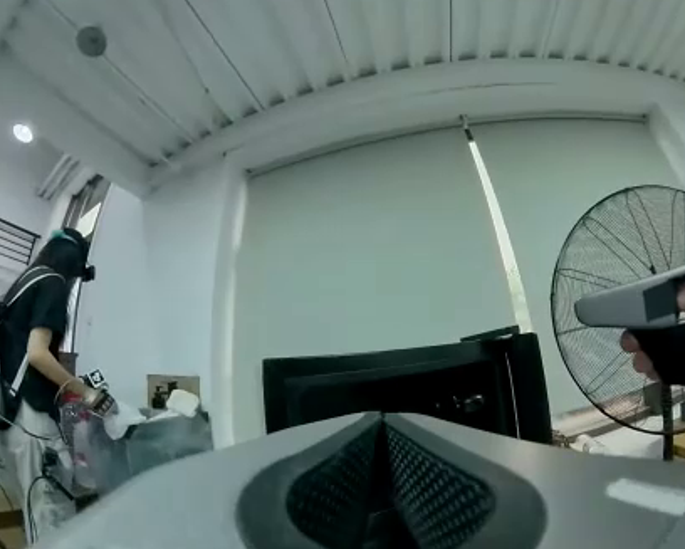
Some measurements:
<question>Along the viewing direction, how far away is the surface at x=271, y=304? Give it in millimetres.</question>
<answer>1599 mm</answer>
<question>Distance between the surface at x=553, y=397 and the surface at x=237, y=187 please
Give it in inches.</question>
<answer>100.1 in</answer>
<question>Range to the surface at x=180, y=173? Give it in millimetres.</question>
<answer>2139 mm</answer>
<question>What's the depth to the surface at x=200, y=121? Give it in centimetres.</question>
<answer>185.1 cm</answer>
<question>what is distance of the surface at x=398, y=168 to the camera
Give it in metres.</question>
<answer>1.612 m</answer>
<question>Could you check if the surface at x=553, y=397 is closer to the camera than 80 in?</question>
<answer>yes</answer>
